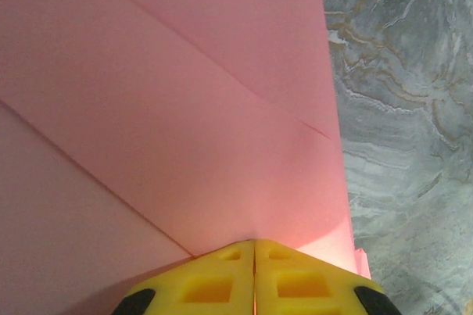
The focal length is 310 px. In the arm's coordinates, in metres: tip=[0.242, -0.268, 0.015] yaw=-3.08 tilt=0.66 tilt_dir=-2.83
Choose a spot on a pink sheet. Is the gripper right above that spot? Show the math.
Pink sheet: pixel (175, 70)
Where the gripper would land: (249, 253)
Offset right in the image ≈ -0.020 m
Offset up in the image ≈ 0.056 m
Image right, in the arm's axes = (cos(yaw), sin(yaw)) = (cos(-3.08), sin(-3.08)) = (-0.998, -0.062)
Image up, in the arm's axes = (-sin(yaw), cos(yaw)) = (0.062, -0.998)
Move = offset right · image right + offset up · image up = -0.020 · (-0.998, -0.062) + 0.056 · (0.062, -0.998) = (0.023, -0.055) m
Goal = tip + move = (0.242, -0.268) + (0.023, -0.055) = (0.265, -0.323) m
Length of the move = √(0.023² + (-0.055)²) = 0.060 m
Lined up (within 0.02 m)? 0.060 ≥ 0.02, so no
